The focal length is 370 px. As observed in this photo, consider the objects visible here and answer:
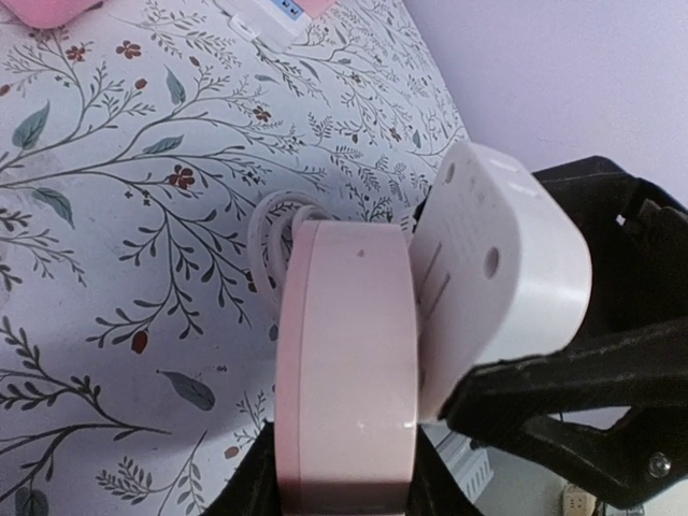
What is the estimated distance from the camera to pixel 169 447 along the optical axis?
5.40 inches

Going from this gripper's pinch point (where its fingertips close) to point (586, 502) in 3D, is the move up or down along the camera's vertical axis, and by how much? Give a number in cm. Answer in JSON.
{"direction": "down", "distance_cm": 38.5}

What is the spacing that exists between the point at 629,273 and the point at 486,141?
1.911 feet

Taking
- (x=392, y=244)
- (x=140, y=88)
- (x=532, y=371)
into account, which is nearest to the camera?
(x=532, y=371)

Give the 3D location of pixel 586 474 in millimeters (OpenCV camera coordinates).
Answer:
(59, 53, 63)

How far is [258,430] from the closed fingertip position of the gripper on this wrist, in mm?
98

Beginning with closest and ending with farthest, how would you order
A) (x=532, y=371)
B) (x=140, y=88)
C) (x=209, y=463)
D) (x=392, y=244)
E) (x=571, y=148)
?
(x=532, y=371) → (x=392, y=244) → (x=209, y=463) → (x=140, y=88) → (x=571, y=148)

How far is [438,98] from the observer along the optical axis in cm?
53.3

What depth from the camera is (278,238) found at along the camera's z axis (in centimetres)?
22.3

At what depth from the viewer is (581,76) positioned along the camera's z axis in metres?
0.482

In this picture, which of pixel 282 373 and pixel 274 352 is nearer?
pixel 282 373

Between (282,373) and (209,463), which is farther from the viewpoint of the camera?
(209,463)

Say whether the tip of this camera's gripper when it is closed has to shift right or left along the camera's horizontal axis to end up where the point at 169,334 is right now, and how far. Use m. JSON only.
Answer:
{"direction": "left", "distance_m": 0.081}

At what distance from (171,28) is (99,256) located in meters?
0.171

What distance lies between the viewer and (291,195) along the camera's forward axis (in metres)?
0.242

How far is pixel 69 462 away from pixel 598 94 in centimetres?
73.8

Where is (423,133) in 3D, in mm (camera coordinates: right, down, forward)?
(103, -150, 436)

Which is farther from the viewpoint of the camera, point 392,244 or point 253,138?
point 253,138

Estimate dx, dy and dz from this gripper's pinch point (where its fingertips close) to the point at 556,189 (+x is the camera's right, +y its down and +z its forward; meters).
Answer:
(0.068, -0.072, 0.008)

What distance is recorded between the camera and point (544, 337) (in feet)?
0.176

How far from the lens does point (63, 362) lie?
11.7cm

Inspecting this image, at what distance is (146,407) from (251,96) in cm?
21.1

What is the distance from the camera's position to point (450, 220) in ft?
0.270

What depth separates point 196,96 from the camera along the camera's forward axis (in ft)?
0.680

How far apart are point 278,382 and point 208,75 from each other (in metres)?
0.223

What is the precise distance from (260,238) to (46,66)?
16.5cm

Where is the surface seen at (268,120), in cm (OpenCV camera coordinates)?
(-5.2, -9.4, 24.7)
